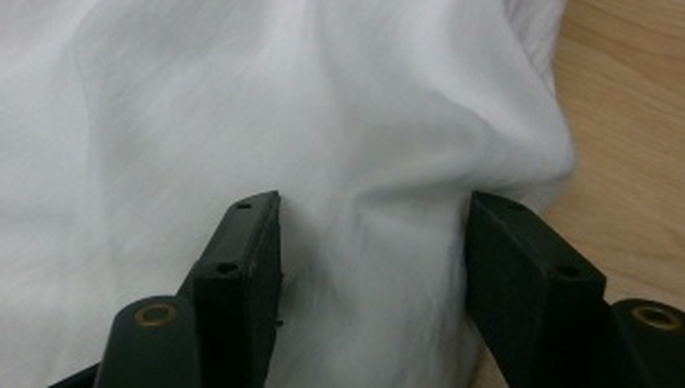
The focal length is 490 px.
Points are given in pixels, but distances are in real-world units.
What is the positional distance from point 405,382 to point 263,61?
85 millimetres

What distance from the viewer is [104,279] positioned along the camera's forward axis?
9.5 cm

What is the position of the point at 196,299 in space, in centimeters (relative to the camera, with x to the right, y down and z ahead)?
(-2.1, 1.5, 6.9)

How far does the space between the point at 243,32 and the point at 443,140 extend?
0.214 feet

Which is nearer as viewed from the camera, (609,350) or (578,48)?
(609,350)

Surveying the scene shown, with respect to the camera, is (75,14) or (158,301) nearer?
(158,301)

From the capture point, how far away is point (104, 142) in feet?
0.366

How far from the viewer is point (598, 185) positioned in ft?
0.412

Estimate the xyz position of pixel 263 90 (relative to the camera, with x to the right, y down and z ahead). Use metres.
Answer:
(-0.019, -0.025, 0.120)

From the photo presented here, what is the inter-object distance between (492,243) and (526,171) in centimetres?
2.2

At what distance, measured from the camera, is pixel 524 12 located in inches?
5.02

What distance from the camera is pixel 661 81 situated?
14.3 centimetres

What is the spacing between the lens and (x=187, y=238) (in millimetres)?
99

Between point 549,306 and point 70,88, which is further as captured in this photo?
point 70,88

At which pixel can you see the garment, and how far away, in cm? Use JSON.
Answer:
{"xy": [129, 88], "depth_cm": 12.2}

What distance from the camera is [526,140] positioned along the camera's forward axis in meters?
0.100

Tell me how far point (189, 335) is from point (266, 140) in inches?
2.31

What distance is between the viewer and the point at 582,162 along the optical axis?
12.9 centimetres
